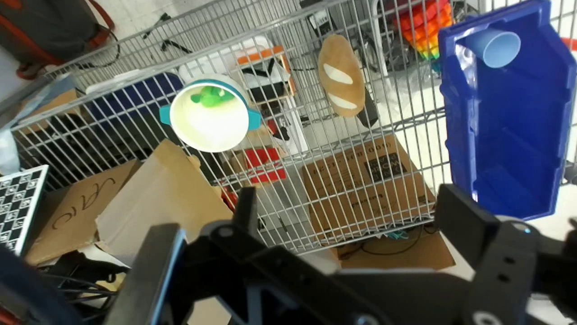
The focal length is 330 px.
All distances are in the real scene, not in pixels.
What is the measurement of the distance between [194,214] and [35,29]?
929 mm

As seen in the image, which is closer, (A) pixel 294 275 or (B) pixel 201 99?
(A) pixel 294 275

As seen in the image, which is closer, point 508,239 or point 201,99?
point 508,239

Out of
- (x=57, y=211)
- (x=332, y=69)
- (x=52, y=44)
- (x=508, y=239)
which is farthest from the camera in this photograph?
(x=52, y=44)

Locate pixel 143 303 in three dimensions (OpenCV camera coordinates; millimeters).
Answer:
(-37, 35, 82)

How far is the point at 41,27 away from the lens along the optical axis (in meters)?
1.060

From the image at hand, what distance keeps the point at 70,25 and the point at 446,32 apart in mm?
1134

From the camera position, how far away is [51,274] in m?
0.502

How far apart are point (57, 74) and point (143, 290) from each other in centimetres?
142.2

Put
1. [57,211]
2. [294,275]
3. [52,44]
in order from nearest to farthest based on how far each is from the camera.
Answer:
[294,275]
[57,211]
[52,44]

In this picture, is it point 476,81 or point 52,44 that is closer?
point 476,81

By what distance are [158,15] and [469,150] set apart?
108.9 centimetres

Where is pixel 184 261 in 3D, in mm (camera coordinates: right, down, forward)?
(-35, 32, 109)

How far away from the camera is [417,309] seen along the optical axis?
8.2 cm

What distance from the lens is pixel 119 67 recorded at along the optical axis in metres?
1.244

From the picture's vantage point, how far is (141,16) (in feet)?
3.789

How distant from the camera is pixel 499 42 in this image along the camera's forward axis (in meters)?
0.483

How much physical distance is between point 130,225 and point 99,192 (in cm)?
14.2

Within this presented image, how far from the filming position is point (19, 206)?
1.911ft

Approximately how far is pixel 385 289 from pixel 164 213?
1.773 feet

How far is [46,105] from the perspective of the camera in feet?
2.308

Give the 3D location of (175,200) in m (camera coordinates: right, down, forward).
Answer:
(-0.206, 0.066, 0.592)

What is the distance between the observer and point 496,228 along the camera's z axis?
4.86 inches
